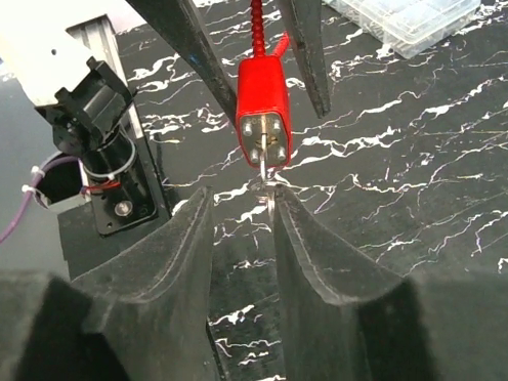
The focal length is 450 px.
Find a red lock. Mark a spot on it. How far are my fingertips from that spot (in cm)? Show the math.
Where the fingertips would meet: pixel (225, 192), depth ≈ 14.9 cm
Red lock: pixel (264, 101), depth ≈ 15.7 cm
Forward = object depth − fingertip depth = 15.7 − 14.9 = 0.8 cm
Right of the fingertips ≈ 1.4 cm
Down from the fingertips ≈ -3.1 cm
Straight-line distance = √(forward² + right² + down²) = √(0.8² + 1.4² + (-3.1)²) = 3.5 cm
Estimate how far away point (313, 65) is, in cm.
17.6
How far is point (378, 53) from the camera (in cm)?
61.9
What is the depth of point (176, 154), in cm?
55.5
